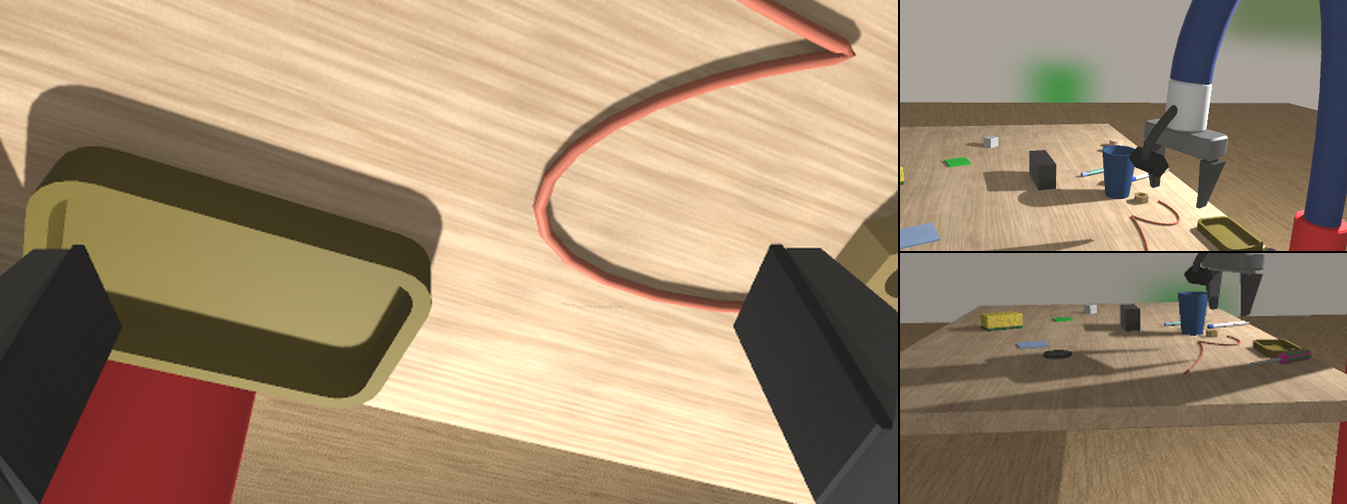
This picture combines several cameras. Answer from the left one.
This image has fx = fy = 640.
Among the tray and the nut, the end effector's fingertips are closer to the tray.
